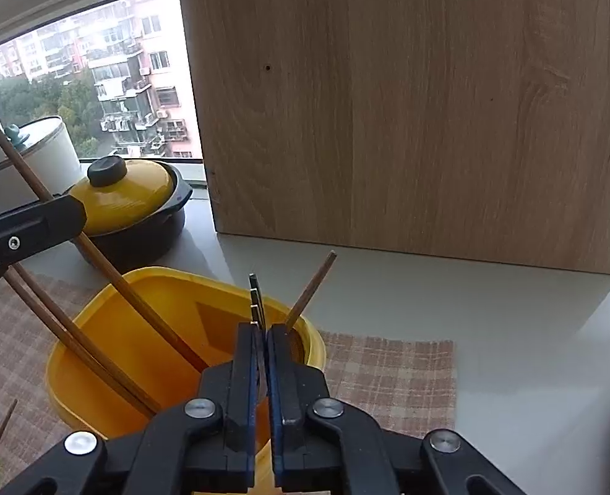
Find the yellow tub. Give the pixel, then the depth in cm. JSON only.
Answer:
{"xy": [103, 335], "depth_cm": 21.7}

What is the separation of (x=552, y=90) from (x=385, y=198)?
0.713 ft

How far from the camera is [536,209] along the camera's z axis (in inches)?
14.37

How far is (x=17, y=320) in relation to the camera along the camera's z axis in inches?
14.61

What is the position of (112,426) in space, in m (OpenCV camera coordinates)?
(-0.122, 0.120, 0.207)

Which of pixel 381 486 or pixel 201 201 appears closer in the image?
pixel 381 486

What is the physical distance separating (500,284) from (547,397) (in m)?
0.15

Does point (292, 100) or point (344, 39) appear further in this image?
point (292, 100)

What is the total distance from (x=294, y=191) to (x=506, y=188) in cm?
23.6

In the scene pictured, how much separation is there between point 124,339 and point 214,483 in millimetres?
201

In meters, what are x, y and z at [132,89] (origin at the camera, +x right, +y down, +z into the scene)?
(-0.272, -0.255, 0.527)

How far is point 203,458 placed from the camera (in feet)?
0.21

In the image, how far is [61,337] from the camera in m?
0.18

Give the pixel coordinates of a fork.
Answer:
[255, 301]

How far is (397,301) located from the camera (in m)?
0.39

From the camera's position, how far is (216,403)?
0.265 feet

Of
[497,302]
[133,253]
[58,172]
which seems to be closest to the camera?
[497,302]

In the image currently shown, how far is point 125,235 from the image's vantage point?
38.0cm

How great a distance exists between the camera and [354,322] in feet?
1.21
